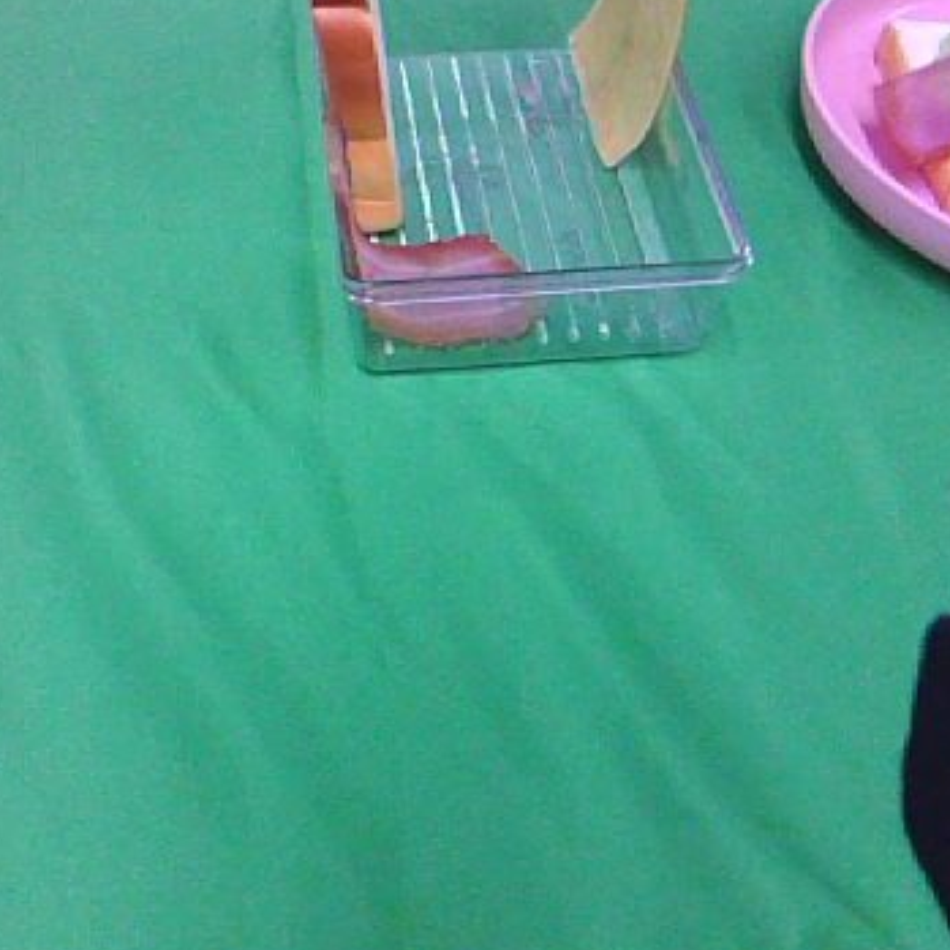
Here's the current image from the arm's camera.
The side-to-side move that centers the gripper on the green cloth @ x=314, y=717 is 12 millimetres left.
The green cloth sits 380 millimetres from the camera.
